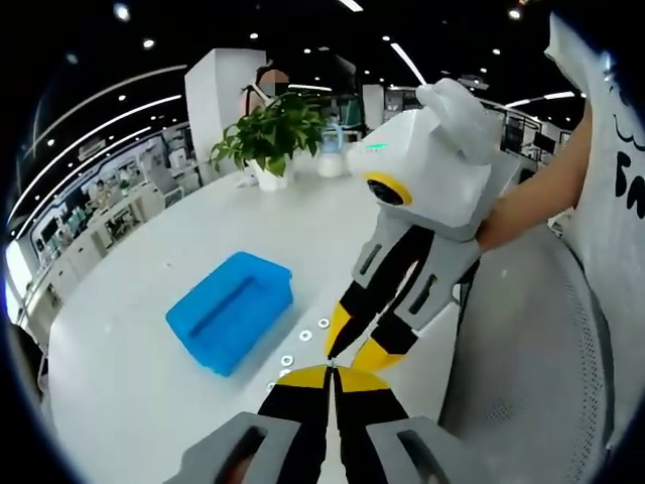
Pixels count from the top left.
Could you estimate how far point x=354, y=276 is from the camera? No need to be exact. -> 0.17m
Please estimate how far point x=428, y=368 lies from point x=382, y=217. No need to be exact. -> 0.19m
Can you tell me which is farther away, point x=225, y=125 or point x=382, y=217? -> Point x=225, y=125
